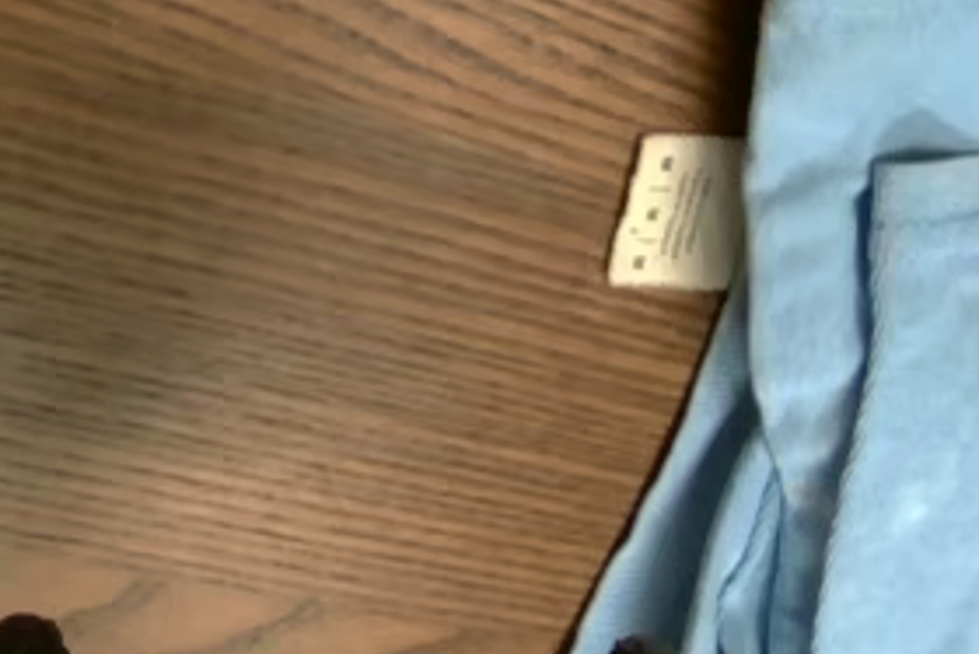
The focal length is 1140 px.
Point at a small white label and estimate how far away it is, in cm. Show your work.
Location: (673, 253)
Endpoints: (672, 289), (684, 136)
Span in the image = sqrt((684 - 672)^2 + (289 - 136)^2) = 153 px
Actual span ≈ 2.7 cm
Depth = focal length * actual span / span in the image = 1140 * 2.7 / 153 = 20.1 cm
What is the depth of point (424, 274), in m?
0.187
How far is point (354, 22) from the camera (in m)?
0.168
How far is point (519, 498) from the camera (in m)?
0.208
